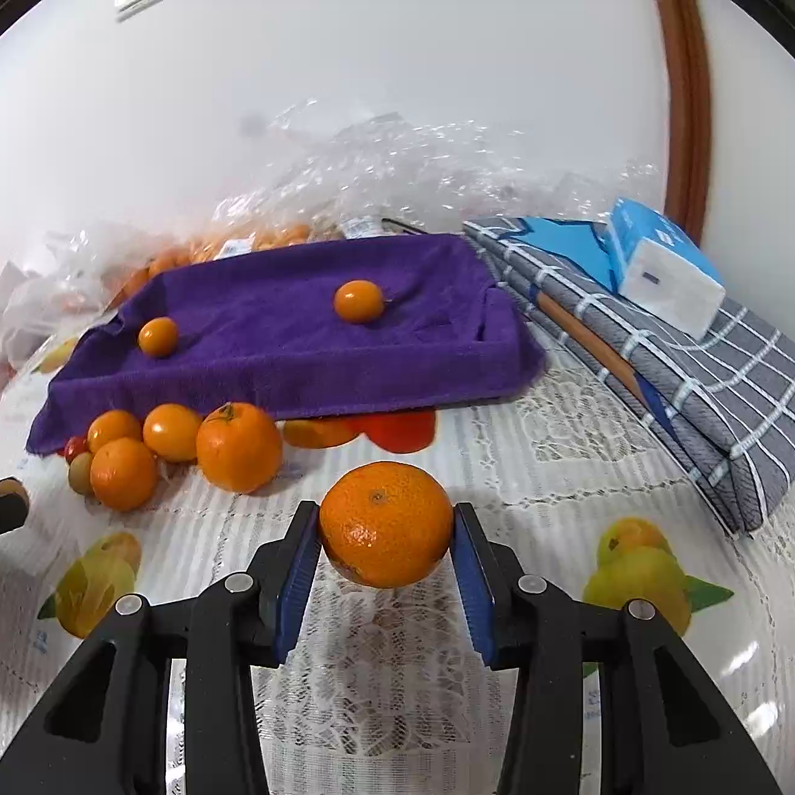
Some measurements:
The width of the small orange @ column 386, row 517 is 3.9 centimeters.
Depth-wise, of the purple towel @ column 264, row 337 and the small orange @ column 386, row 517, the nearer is the small orange.
